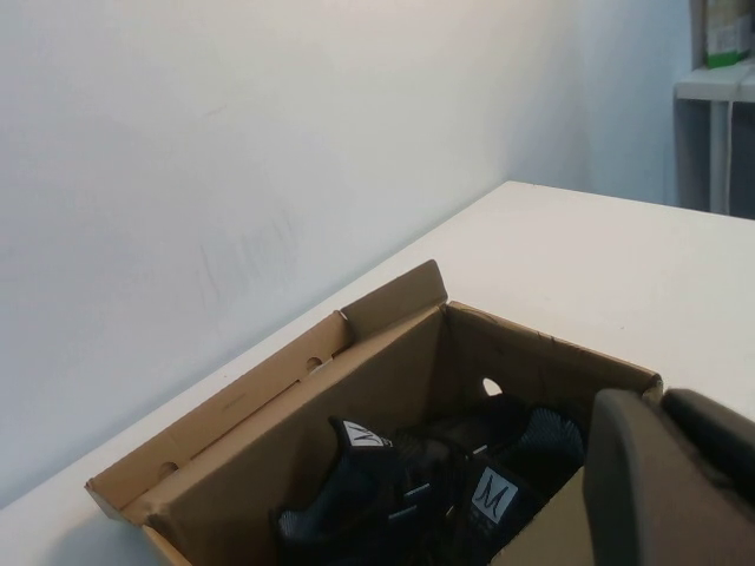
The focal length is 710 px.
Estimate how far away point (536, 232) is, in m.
0.993
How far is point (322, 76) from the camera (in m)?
0.857
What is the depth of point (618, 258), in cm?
88.8
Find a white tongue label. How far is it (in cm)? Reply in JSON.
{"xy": [493, 494], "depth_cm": 45.6}
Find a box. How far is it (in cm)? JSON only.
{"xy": [405, 359], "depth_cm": 62.3}
